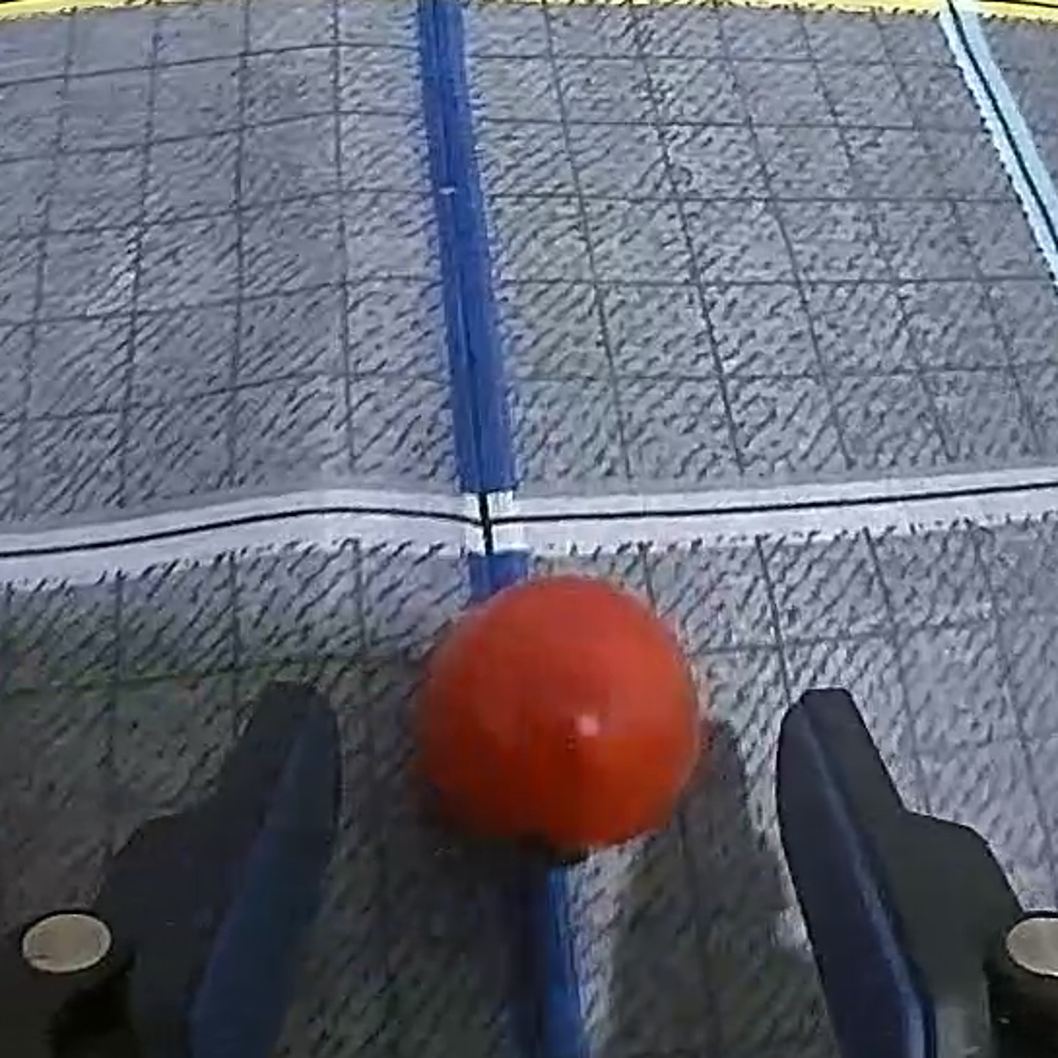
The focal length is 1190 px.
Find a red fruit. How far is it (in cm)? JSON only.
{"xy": [563, 697], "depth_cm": 11.9}
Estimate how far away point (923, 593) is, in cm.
15.6
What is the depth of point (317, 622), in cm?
14.4
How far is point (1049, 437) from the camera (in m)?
0.171
